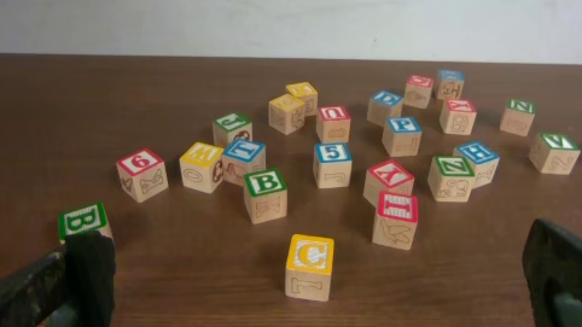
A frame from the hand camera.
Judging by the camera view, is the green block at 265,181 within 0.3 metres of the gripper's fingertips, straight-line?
yep
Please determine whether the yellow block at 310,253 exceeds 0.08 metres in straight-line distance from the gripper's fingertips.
yep
